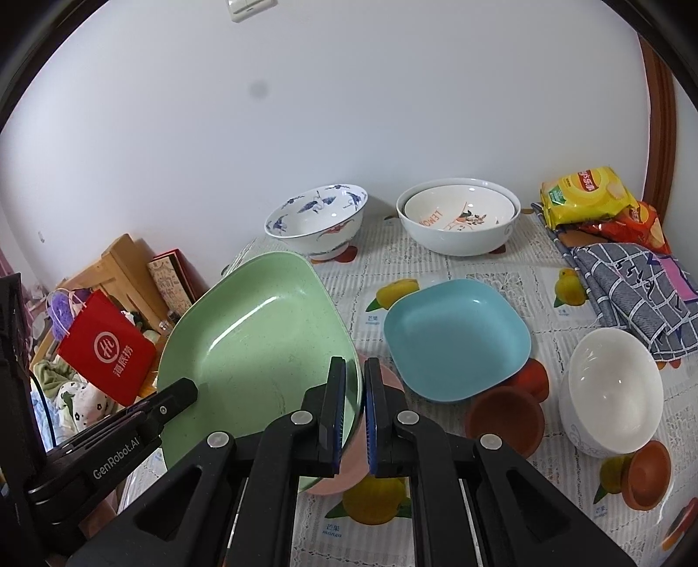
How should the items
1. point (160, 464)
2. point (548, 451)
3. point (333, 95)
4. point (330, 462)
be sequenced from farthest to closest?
point (333, 95), point (160, 464), point (548, 451), point (330, 462)

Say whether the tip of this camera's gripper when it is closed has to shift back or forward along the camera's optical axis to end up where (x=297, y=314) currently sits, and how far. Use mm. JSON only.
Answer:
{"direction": "forward", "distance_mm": 29}

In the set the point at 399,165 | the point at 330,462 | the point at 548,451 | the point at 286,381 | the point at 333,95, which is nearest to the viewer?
the point at 330,462

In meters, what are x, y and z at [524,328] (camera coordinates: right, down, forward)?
(0.172, 0.032, 0.232)

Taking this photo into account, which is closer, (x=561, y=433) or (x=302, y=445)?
(x=302, y=445)

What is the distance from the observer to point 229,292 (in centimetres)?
17.3

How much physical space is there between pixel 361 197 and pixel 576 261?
14.00 inches

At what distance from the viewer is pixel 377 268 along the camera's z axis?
0.400 metres

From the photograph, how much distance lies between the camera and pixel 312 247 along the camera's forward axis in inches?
15.50

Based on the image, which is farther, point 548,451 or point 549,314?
point 549,314

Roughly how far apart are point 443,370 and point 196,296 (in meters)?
0.762

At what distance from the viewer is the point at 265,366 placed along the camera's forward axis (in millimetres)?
150

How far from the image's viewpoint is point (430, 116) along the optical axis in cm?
37.3

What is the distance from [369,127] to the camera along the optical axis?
1.332ft

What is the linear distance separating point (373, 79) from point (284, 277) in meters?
0.401

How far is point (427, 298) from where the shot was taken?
1.008 ft

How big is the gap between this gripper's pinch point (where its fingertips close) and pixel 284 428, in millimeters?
64

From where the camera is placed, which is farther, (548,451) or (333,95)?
(333,95)

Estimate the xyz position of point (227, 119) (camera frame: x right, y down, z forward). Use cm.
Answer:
(-25.6, -36.0, 41.3)

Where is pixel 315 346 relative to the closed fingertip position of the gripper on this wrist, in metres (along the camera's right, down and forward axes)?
(-0.022, -0.011, 0.011)

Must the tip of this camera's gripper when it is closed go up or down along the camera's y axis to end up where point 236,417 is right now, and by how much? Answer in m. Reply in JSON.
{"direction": "down", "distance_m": 0.036}

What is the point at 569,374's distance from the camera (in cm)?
15.7

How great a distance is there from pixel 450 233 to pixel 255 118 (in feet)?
1.385

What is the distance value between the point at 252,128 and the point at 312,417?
0.543 m

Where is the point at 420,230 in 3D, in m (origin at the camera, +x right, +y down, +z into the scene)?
(0.088, -0.090, 0.345)

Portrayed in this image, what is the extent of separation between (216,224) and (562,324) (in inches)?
28.28

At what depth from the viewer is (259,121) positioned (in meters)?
0.417
